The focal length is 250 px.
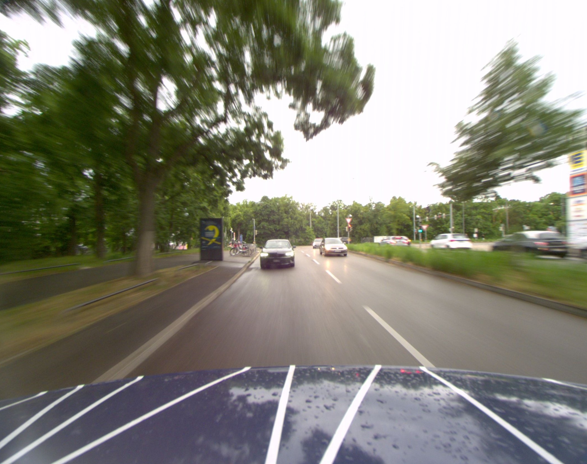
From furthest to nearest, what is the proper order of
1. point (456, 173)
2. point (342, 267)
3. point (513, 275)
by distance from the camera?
point (342, 267) > point (456, 173) > point (513, 275)

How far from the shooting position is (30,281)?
847cm

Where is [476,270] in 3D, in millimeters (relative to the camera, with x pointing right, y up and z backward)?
(5350, -1138, -7420)

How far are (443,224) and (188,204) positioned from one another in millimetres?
70988

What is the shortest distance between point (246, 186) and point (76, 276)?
31.8 ft

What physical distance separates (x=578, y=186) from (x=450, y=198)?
22.2 meters

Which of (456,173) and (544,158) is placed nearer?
(544,158)

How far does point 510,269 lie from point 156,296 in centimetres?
971

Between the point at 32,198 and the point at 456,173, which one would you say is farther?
the point at 32,198

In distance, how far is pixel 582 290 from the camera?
17.1 ft

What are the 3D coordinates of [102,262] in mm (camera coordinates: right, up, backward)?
(-9969, -1601, -13182)

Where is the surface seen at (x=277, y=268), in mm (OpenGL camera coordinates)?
(-834, -1907, -13000)

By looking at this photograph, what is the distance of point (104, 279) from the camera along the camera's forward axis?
29.2ft

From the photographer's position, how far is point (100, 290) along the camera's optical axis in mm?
6608

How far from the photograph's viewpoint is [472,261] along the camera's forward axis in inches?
343

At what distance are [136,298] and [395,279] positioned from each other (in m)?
8.22

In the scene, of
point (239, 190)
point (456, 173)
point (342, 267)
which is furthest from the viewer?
point (239, 190)

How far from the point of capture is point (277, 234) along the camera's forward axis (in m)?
69.8

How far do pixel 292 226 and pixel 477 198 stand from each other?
6004 cm

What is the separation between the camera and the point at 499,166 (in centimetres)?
736

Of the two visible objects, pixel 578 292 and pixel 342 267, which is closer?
pixel 578 292

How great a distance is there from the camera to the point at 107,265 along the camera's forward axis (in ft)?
42.0

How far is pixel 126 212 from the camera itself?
14830 mm
